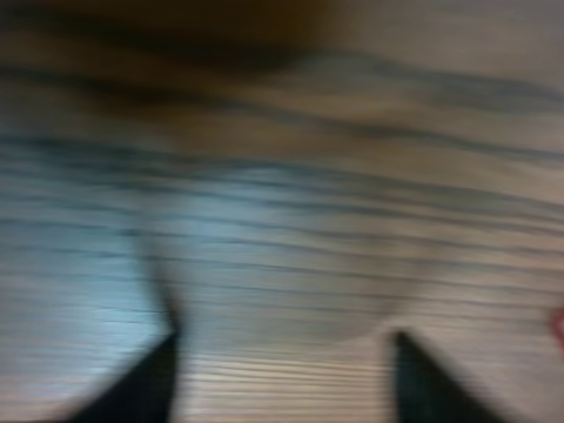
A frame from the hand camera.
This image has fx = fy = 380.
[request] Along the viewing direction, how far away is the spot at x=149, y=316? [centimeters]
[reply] I'd say 8.7 cm.
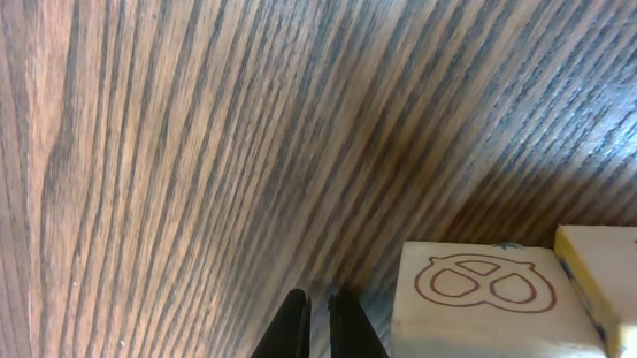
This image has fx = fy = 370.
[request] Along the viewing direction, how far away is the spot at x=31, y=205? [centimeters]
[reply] I'd say 12.1 cm.
